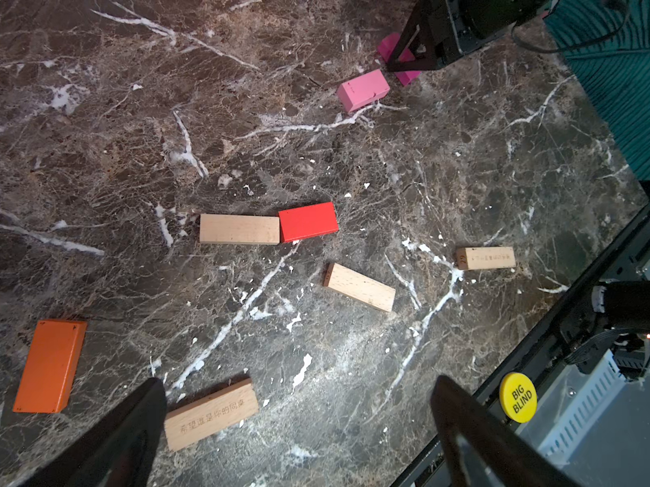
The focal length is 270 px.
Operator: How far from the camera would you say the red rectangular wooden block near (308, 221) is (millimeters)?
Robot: About 279 millimeters.
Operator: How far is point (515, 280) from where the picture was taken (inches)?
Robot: About 15.3 inches from the camera.
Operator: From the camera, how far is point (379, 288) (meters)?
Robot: That's 0.298 meters.
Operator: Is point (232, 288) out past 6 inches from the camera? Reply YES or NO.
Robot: YES
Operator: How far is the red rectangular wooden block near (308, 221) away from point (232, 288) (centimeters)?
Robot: 9.7 centimeters
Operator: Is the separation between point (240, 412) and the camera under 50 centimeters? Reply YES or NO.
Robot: YES
